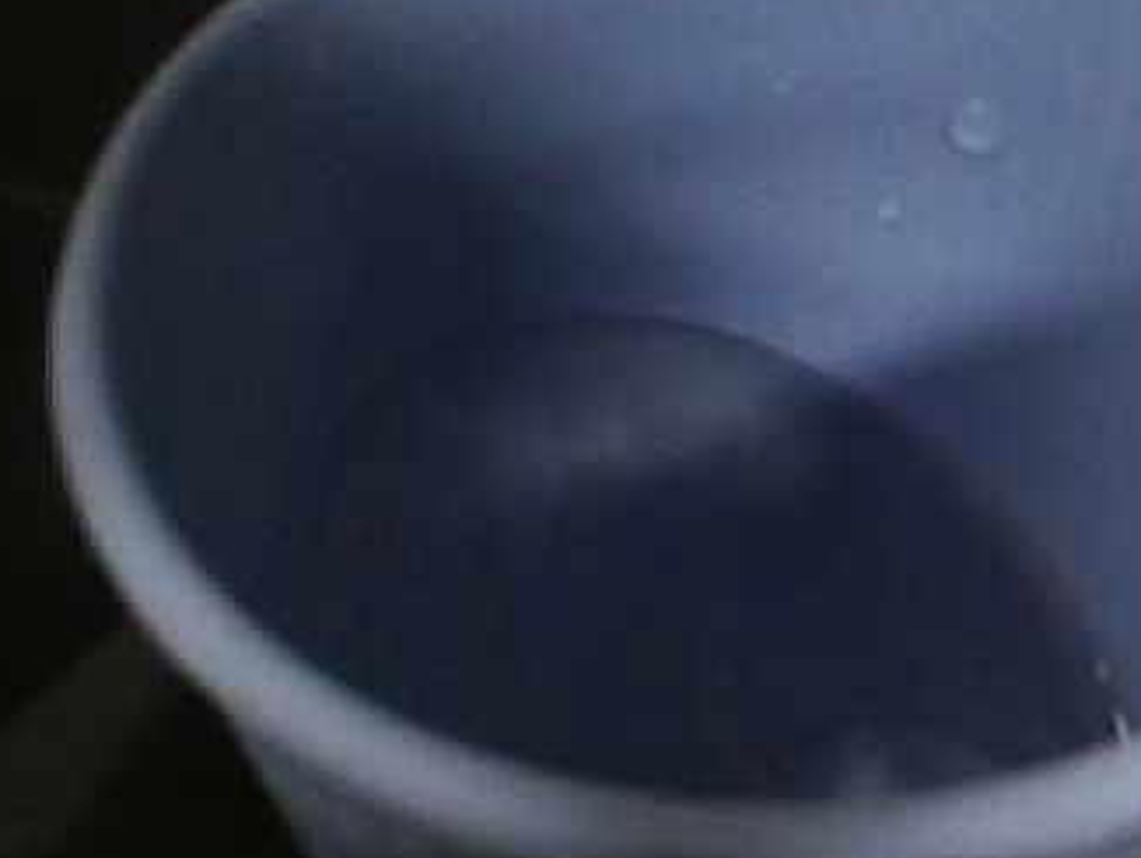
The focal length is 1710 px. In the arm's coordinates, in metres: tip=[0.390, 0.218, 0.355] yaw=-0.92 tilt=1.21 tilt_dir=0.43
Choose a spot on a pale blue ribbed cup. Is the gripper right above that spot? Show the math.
Pale blue ribbed cup: at (799, 418)
Where the gripper would land: (655, 826)
Error right in the image ≈ 0.004 m
Error up in the image ≈ 0.030 m
Image right, in the arm's axes = (cos(yaw), sin(yaw)) = (cos(-0.92), sin(-0.92)) = (0.606, -0.796)
Image up, in the arm's axes = (-sin(yaw), cos(yaw)) = (0.796, 0.606)
Move = error right × image right + error up × image up = 0.004 × (0.606, -0.796) + 0.030 × (0.796, 0.606) = (0.026, 0.015) m
Target = tip + move = (0.390, 0.218) + (0.026, 0.015) = (0.416, 0.233) m
Length of the move = √(0.026² + 0.015²) = 0.030 m
Lined up (within 0.02 m)? 0.030 ≥ 0.02, so no
